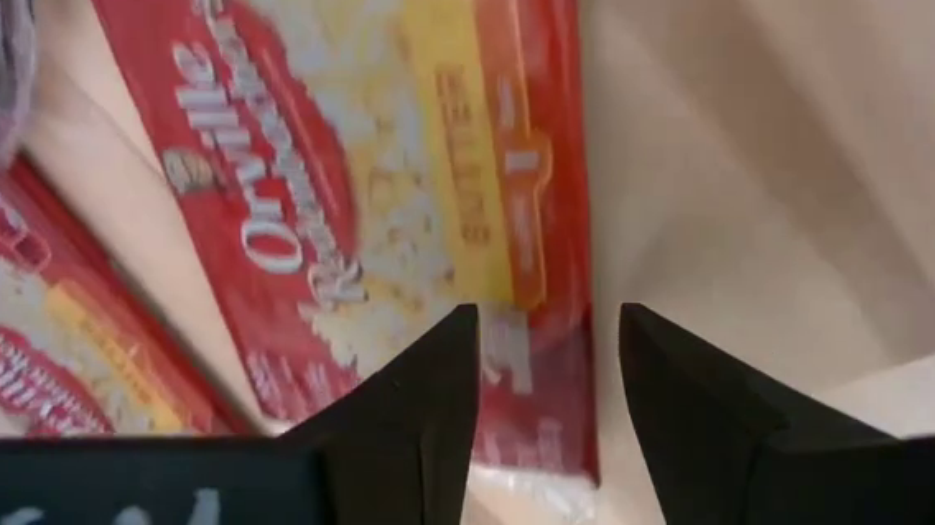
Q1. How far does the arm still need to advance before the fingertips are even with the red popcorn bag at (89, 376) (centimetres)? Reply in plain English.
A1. Close to 6.3 centimetres.

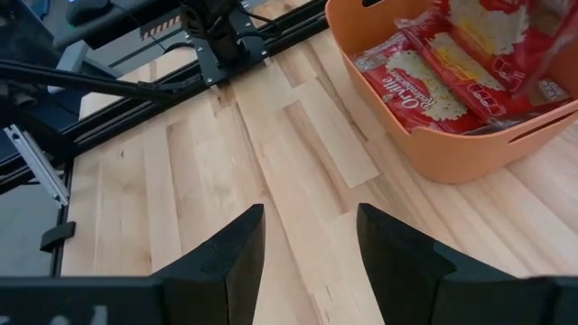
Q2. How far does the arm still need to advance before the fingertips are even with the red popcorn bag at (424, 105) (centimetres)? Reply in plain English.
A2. Close to 22.6 centimetres.

